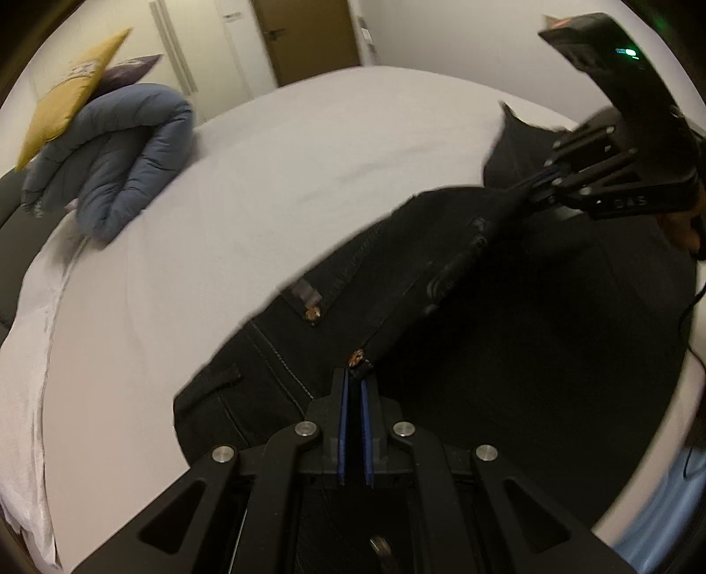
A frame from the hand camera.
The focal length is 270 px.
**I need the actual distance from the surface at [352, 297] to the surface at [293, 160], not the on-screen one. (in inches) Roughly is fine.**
14 in

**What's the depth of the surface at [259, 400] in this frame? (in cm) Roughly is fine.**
12 cm

